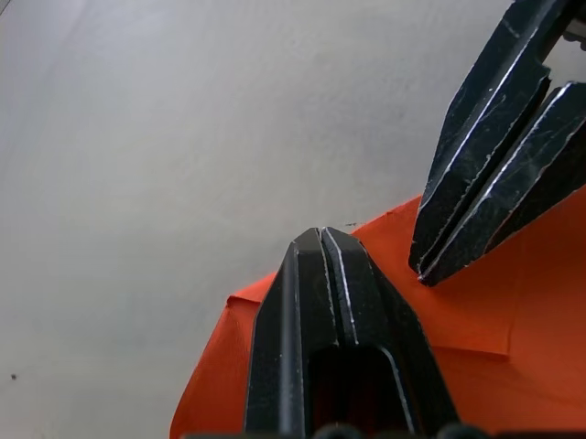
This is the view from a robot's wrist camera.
Q: From where the camera is, is pixel (x=487, y=368) the more distant one compared to pixel (x=385, y=48)? Return a boolean.
A: false
Q: From where the camera is, is pixel (x=343, y=58) the more distant one compared to pixel (x=432, y=276)? Return a boolean.
A: true
Q: From where the camera is, is pixel (x=330, y=300) the more distant one compared to pixel (x=429, y=251)? Return a boolean.
A: false
Q: i need the depth for pixel (x=314, y=184)
A rough figure will do. Don't use digits.
A: one hundred nineteen millimetres
